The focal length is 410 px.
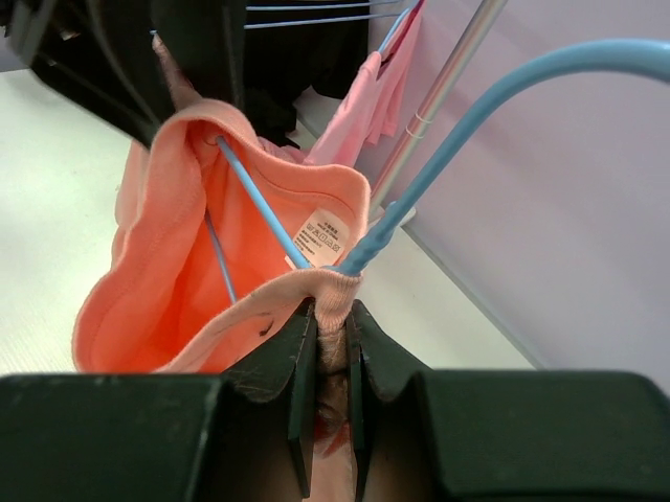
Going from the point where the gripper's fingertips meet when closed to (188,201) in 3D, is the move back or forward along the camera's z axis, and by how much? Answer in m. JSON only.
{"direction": "forward", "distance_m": 0.041}

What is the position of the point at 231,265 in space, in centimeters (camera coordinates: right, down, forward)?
(-5.1, 0.8, 21.1)

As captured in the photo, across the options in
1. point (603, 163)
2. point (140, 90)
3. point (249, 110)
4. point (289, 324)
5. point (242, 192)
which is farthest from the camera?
point (249, 110)

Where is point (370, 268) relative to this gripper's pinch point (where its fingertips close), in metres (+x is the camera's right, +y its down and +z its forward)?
(0.064, 0.010, 0.531)

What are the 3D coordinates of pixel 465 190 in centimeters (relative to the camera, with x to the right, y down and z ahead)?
(22.3, -9.8, 68.7)

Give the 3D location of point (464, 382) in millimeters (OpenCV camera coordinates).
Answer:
(11, 11, 33)

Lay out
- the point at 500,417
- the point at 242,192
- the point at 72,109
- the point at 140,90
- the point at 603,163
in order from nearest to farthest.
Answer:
the point at 500,417, the point at 140,90, the point at 242,192, the point at 603,163, the point at 72,109

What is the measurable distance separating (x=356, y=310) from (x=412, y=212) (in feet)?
2.14

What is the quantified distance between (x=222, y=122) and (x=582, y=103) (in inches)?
20.89

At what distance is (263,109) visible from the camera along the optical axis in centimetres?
74.2

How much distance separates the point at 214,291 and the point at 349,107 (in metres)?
0.23

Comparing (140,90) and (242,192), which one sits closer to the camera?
(140,90)

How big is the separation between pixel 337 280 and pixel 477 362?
0.61 metres

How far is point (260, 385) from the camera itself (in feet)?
0.24

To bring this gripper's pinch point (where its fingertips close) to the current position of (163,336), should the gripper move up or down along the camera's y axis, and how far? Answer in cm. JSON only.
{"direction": "down", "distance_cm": 2.6}

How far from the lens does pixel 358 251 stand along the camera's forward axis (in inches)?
4.78

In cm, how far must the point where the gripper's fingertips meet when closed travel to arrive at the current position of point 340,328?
2.9

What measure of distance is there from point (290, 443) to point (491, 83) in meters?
0.63

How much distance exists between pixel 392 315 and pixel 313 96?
17.77 inches

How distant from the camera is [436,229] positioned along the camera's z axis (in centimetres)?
75.6

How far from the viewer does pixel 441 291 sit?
711mm

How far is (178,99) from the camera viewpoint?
0.594 feet

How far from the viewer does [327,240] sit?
8.09 inches

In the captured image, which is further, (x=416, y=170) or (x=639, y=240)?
(x=416, y=170)

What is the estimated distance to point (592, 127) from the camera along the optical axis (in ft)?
1.73

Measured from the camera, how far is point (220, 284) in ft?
0.71

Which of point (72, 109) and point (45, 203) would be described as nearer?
point (45, 203)
